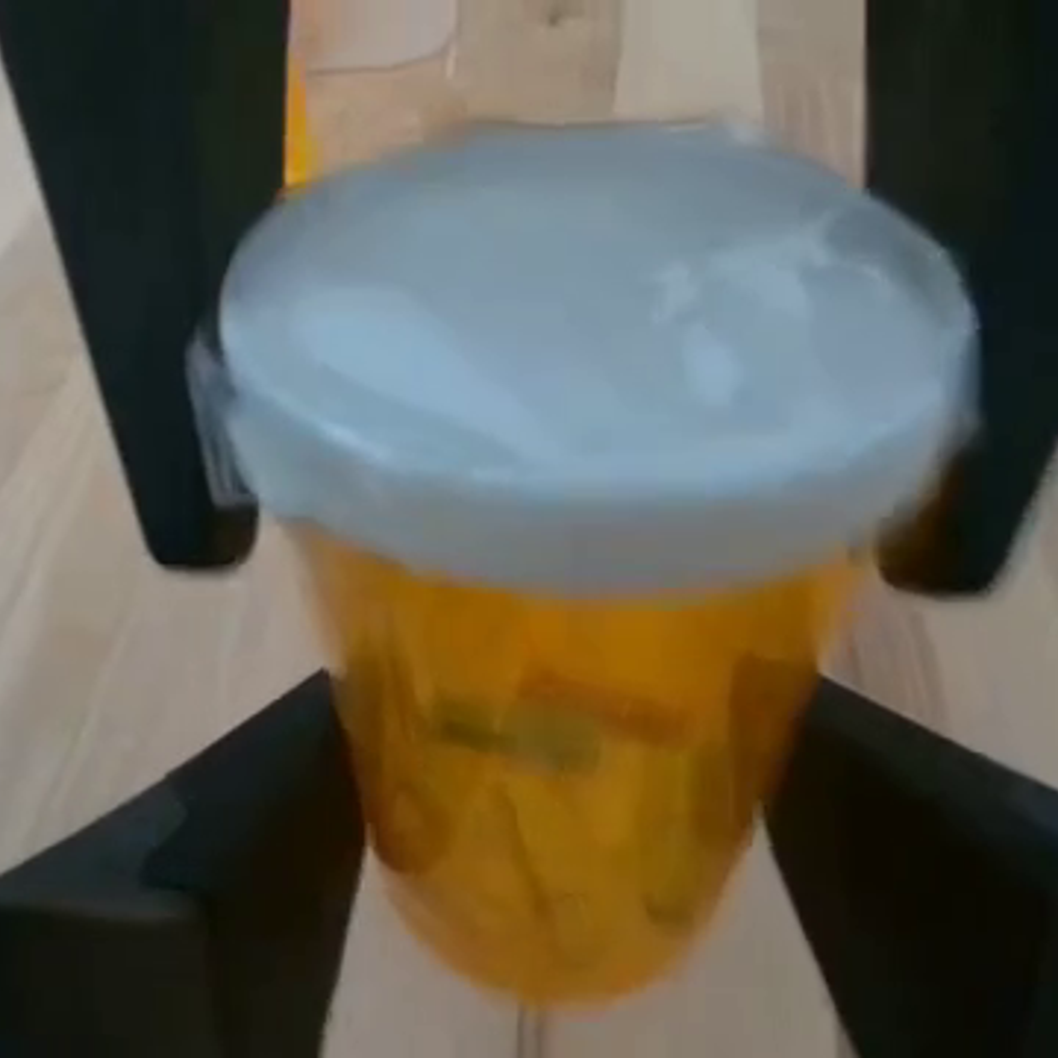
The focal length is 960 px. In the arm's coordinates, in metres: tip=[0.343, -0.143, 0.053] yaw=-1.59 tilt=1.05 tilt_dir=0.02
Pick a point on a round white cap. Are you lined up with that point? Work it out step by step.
Round white cap: at (598, 339)
Going straight down, the gripper lands at: (565, 705)
Offset right in the image ≈ 0.002 m
Offset up in the image ≈ -0.011 m, after correcting for the viewing angle (in raw pixels, the point is above the landing spot)
Image right, in the arm's axes = (cos(yaw), sin(yaw)) = (cos(-1.59), sin(-1.59)) = (-0.019, -1.000)
Image up, in the arm's axes = (-sin(yaw), cos(yaw)) = (1.000, -0.019)
Move = offset right × image right + offset up × image up = 0.002 × (-0.019, -1.000) + (-0.011) × (1.000, -0.019) = (-0.011, -0.002) m
Goal = tip + move = (0.343, -0.143) + (-0.011, -0.002) = (0.332, -0.145) m
Length of the move = √((-0.011)² + (-0.002)²) = 0.011 m
Lined up (within 0.02 m)? 0.011 < 0.02, so yes
